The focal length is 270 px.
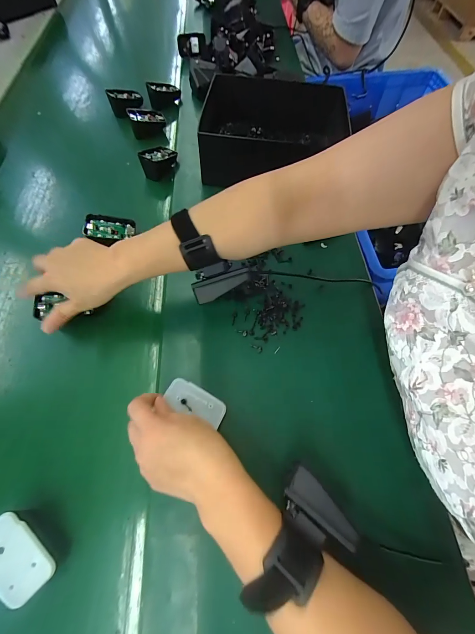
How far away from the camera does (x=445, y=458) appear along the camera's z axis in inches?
7.00

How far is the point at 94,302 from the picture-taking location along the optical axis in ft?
1.023

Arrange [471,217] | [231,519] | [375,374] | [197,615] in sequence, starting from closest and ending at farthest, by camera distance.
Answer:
[471,217] < [231,519] < [197,615] < [375,374]

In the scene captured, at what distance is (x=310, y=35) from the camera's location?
2.441 feet

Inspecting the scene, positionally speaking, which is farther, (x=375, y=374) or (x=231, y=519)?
(x=375, y=374)

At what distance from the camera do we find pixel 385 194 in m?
0.230

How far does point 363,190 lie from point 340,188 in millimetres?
20

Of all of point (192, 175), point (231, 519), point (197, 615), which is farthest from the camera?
point (192, 175)

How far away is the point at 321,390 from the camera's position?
0.334 metres

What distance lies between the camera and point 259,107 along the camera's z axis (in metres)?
0.487

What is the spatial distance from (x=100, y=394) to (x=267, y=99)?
0.632 metres

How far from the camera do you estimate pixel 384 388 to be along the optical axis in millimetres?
337

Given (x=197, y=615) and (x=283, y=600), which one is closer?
(x=283, y=600)

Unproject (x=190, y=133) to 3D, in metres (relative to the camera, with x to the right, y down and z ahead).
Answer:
(-0.093, -0.361, 0.539)

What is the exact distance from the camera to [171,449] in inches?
9.14

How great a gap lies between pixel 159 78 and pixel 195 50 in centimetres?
146.1

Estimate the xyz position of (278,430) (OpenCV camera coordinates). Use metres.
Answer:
(0.046, 0.127, 0.306)

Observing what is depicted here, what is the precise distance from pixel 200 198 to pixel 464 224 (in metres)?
0.404

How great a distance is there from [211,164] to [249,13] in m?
0.594

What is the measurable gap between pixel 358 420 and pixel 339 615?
175 millimetres

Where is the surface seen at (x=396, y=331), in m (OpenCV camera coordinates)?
(0.140, 0.013, 0.240)

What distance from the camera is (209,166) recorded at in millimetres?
442

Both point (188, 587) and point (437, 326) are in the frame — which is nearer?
point (437, 326)
